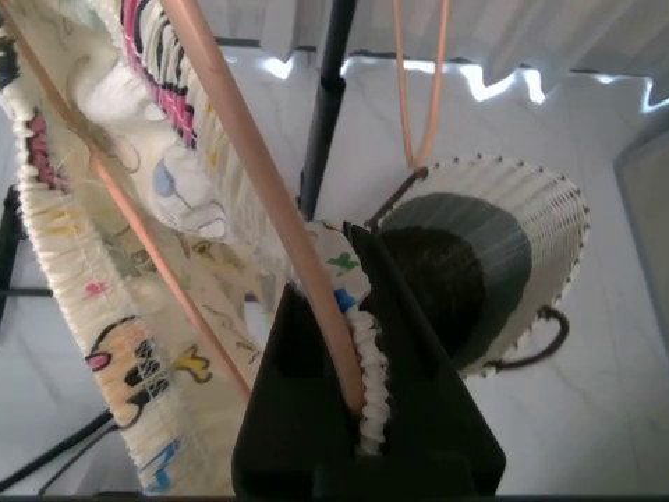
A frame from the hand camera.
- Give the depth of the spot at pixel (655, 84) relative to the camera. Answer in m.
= 1.46
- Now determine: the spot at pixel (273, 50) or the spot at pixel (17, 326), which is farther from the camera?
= spot at pixel (273, 50)
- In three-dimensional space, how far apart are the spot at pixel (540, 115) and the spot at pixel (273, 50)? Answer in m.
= 0.80
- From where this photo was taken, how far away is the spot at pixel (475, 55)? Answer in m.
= 1.35
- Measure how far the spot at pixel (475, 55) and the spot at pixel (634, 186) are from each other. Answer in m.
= 0.58
